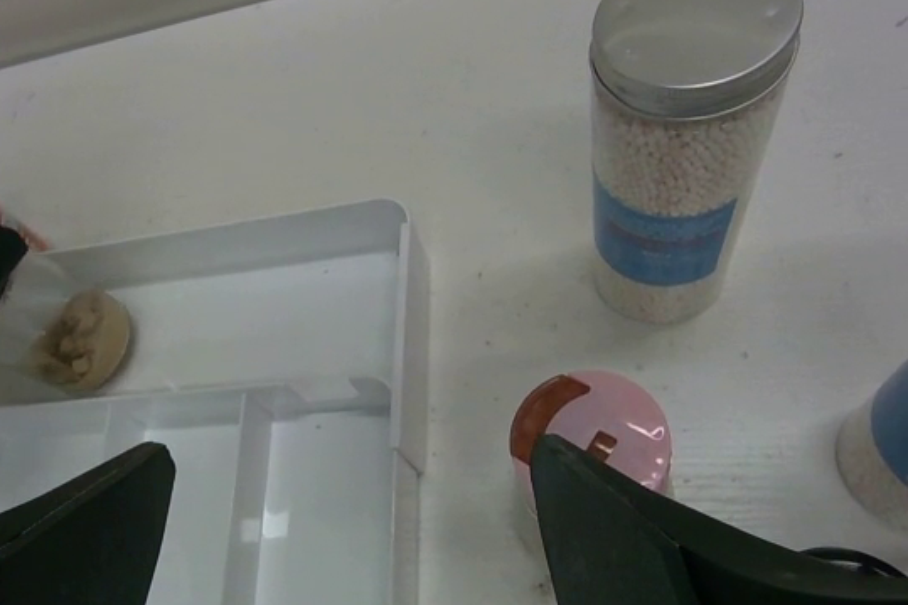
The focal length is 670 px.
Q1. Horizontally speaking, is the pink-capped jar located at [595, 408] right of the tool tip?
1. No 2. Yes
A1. 2. Yes

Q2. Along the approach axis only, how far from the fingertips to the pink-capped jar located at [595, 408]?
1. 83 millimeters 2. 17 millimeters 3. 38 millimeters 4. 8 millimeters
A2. 3. 38 millimeters

